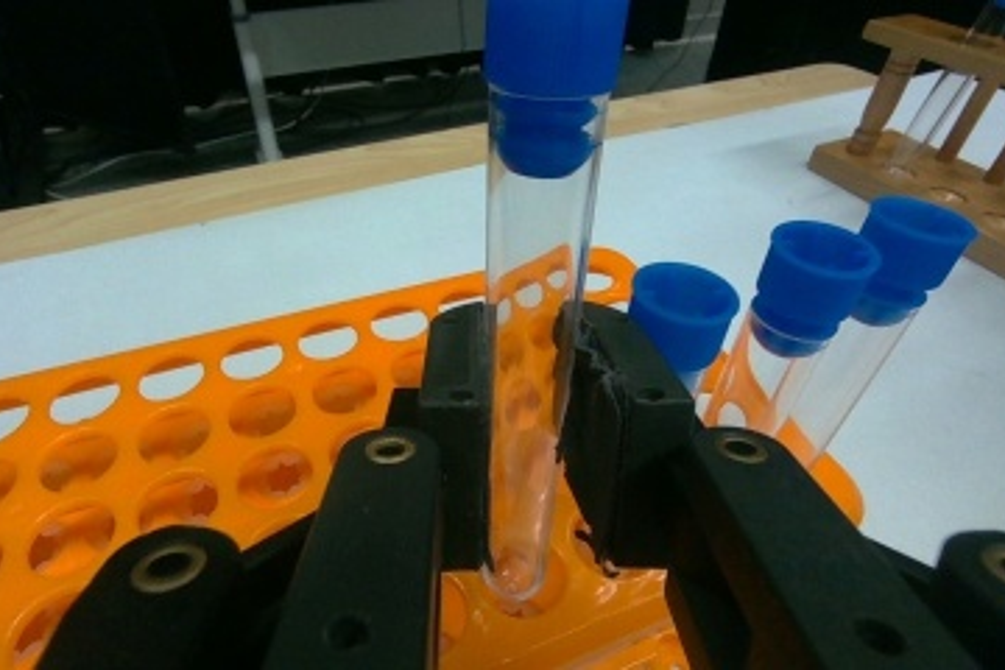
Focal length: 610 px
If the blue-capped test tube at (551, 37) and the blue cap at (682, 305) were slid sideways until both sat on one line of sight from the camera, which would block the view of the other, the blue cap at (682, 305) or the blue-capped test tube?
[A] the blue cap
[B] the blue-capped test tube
B
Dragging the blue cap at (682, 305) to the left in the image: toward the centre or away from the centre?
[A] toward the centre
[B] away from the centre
A
